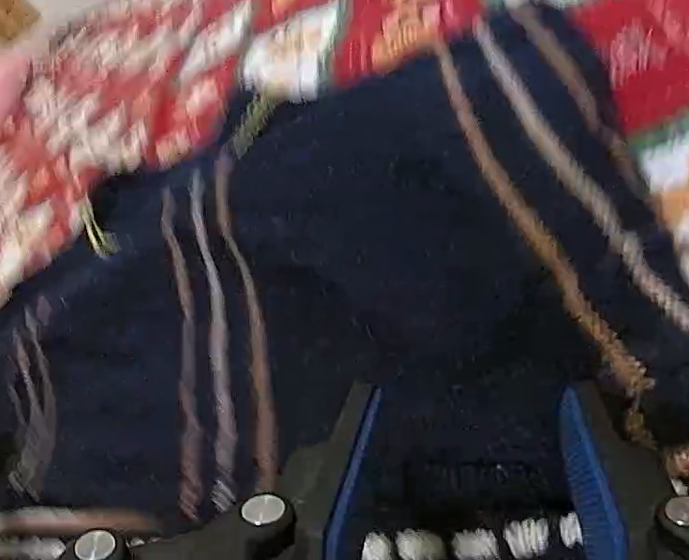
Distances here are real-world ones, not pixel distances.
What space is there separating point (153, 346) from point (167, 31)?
0.56 metres

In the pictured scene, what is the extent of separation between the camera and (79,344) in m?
0.26

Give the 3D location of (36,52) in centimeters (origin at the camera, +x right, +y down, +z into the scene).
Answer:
(-90.4, -60.6, 136.9)

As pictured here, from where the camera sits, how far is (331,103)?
24.2cm

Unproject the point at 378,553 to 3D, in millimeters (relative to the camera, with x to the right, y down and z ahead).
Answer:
(6, 72, 140)

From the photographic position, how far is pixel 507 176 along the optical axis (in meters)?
0.16

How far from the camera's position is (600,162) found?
0.469 ft

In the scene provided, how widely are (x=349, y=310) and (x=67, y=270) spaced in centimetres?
25.0

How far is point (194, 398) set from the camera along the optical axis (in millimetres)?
204

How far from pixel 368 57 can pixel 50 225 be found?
363mm

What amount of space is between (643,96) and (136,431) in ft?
0.75

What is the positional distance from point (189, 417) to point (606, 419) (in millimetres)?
149

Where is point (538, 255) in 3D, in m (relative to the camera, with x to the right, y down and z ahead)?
(0.049, -0.006, 0.140)

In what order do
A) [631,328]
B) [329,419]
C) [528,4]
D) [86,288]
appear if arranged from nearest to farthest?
[631,328] → [329,419] → [528,4] → [86,288]

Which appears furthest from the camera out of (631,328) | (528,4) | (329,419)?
(528,4)

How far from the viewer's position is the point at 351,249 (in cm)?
18.7

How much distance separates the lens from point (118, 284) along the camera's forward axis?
0.26m

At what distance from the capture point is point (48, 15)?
183.2 cm

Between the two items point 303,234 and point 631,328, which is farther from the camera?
point 303,234

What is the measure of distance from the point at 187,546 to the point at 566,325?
0.315ft

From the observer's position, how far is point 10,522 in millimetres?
249

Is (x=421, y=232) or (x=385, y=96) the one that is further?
(x=385, y=96)
